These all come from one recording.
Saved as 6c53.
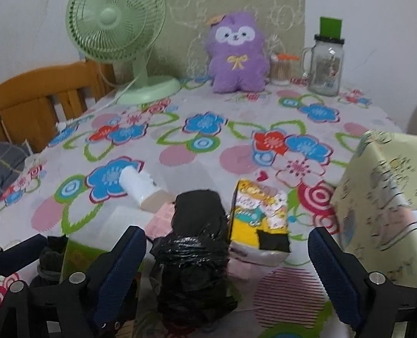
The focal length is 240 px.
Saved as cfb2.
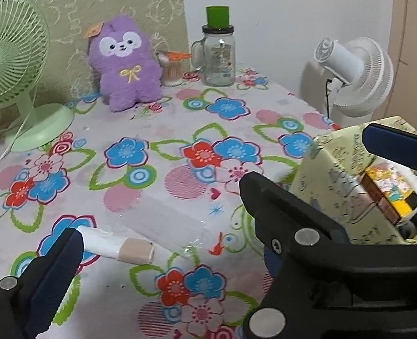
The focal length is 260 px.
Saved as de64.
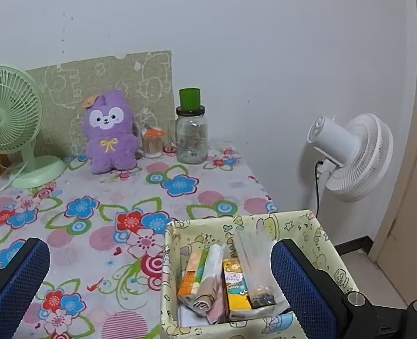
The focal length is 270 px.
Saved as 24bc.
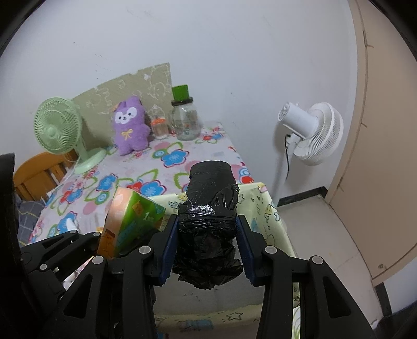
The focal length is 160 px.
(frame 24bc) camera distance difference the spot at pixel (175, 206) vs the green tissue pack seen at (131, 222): 9.0 centimetres.
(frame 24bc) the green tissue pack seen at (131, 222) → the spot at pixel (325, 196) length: 143.6 centimetres.
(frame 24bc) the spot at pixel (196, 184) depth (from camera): 13.0 centimetres.
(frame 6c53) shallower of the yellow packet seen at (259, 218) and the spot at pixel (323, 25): The yellow packet seen at (259, 218).
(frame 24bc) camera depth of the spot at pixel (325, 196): 107.9 centimetres.
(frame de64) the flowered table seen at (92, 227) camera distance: 45.6 centimetres.
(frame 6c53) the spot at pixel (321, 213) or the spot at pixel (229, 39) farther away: The spot at pixel (229, 39).
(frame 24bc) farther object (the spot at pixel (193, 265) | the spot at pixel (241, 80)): The spot at pixel (241, 80).
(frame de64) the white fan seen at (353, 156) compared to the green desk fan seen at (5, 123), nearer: The green desk fan.
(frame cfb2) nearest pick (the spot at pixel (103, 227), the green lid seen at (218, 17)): The spot at pixel (103, 227).
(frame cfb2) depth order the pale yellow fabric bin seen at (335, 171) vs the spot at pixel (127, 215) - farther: The spot at pixel (127, 215).
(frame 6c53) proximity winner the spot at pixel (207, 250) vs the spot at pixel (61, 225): The spot at pixel (207, 250).
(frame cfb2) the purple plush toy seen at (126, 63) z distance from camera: 46.9 centimetres.
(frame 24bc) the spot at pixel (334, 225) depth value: 91.0 centimetres.
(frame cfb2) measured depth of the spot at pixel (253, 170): 36.3 centimetres.
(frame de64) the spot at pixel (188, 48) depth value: 69.8 centimetres.
